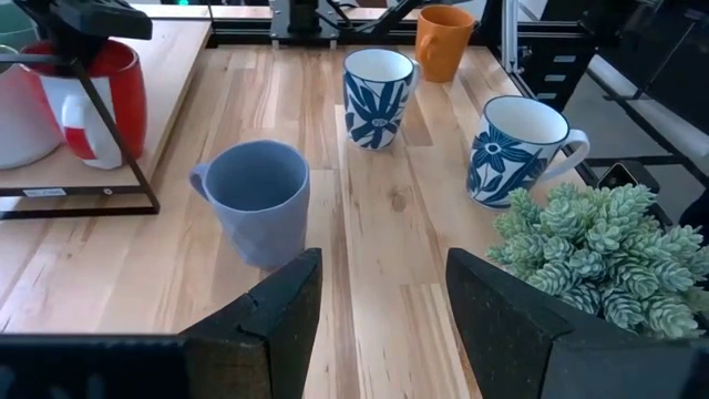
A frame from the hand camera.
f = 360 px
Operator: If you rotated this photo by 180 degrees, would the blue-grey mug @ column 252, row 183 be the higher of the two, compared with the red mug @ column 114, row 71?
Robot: Yes
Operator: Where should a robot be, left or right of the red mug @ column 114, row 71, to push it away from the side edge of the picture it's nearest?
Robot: Left
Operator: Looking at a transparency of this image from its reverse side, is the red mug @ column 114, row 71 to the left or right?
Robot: Right
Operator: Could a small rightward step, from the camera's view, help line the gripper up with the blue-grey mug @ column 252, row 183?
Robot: No
